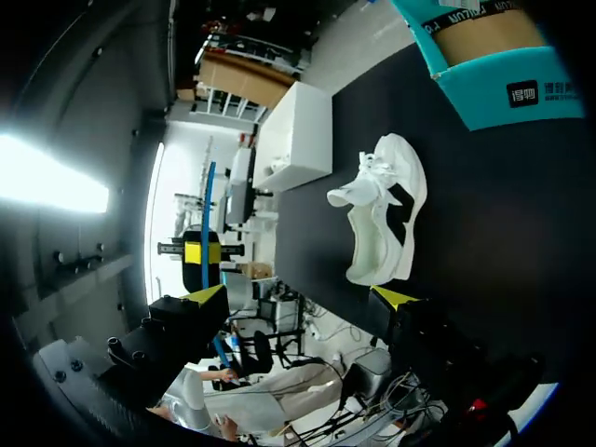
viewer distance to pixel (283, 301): 1.91 m.
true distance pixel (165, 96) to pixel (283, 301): 4.98 m.
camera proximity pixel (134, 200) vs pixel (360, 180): Pixel (360, 180).
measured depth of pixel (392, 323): 0.07 m.
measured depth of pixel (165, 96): 3.20 m.
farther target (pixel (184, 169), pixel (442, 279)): Pixel (184, 169).
